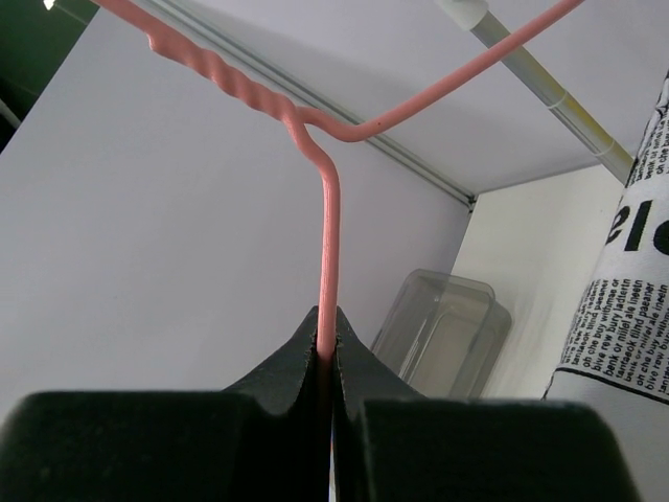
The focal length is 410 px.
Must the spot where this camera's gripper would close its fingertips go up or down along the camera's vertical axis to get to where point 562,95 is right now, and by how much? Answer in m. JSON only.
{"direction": "up", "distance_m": 0.170}

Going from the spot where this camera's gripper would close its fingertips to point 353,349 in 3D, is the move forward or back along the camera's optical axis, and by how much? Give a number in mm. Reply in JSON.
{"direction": "back", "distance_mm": 47}

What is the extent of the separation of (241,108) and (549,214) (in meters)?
0.67

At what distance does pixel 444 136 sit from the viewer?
893 mm

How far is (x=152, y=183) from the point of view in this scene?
815 millimetres

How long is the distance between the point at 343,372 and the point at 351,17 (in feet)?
2.39

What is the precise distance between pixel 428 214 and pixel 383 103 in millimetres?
320

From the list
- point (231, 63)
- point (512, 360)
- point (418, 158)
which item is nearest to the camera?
point (512, 360)

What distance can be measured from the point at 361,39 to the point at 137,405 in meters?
0.79

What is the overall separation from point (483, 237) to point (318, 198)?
0.39 metres

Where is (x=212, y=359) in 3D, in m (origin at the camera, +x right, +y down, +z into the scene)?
(-0.252, 0.217, 0.846)

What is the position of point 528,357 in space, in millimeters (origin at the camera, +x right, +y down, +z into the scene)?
(328, 174, 688)

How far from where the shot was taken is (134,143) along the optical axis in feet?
2.64

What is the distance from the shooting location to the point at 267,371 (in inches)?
3.42

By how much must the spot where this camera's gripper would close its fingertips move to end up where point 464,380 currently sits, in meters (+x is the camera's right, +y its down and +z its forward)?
(0.228, 0.196, 0.553)

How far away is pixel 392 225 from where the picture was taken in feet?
3.33

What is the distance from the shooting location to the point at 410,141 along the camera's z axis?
3.171 ft

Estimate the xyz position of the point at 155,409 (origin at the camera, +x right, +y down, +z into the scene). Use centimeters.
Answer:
(-1.5, 1.3, 3.3)

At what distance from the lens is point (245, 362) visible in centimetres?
87.0

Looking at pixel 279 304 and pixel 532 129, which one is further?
pixel 279 304

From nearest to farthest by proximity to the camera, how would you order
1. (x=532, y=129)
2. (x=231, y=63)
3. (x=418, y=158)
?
1. (x=532, y=129)
2. (x=231, y=63)
3. (x=418, y=158)

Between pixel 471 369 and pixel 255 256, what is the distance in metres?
0.49

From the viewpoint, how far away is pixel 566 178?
31.47 inches

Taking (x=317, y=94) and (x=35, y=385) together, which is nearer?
(x=35, y=385)

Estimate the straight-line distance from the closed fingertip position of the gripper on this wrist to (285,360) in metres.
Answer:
0.06

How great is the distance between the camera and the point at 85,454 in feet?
0.10

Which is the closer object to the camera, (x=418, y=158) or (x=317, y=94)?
(x=317, y=94)
